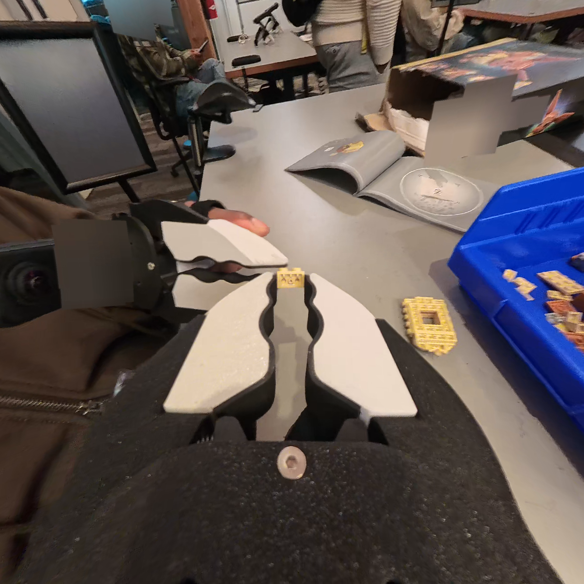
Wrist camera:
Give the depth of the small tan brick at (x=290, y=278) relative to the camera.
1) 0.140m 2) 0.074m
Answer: 1
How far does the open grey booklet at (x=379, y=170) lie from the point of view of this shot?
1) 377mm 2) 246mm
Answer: 1
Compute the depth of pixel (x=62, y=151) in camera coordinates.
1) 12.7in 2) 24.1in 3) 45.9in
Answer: 2
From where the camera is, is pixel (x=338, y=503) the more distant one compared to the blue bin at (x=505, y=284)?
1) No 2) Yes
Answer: 1
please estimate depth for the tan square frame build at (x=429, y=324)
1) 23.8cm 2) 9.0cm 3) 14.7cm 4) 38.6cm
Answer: 1
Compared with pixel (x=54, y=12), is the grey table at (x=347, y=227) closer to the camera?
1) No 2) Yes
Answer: 2
